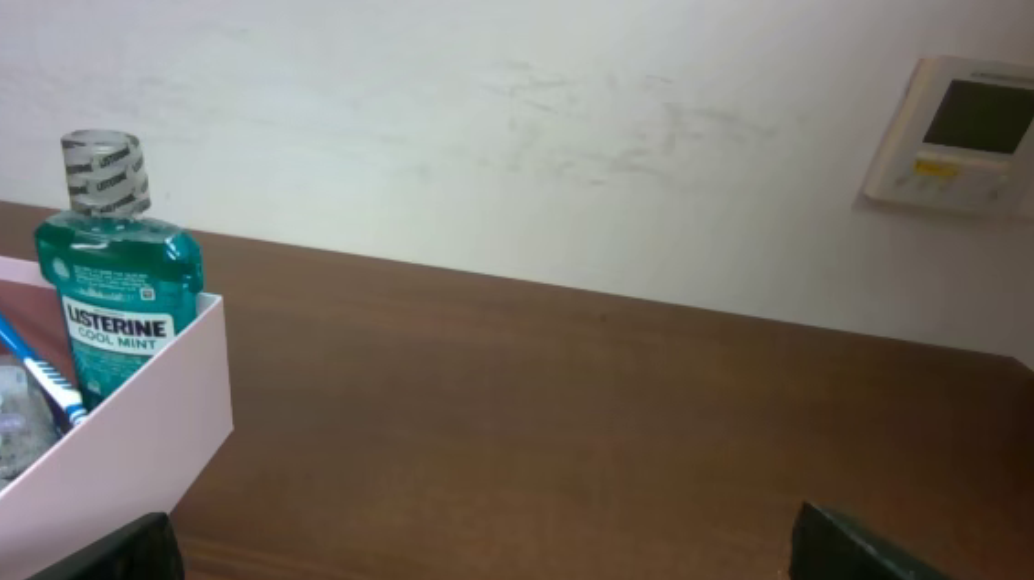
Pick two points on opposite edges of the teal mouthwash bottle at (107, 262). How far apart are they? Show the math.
Physical size ≈ 7.2 cm
Edge pixels: (49, 281), (190, 236)
Apparent size = sqrt((190 - 49)^2 + (281 - 236)^2) = 148 px
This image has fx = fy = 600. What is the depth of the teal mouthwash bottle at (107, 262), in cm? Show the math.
Distance from the camera = focal length * physical size / apparent size = 600 * 7.2 / 148 = 29.2 cm
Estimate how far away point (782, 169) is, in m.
0.552
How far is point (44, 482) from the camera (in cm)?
20.7
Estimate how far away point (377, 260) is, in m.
0.626
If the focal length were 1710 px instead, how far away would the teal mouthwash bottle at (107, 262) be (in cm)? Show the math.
Distance from the camera = focal length * physical size / apparent size = 1710 * 7.2 / 148 = 83.2 cm
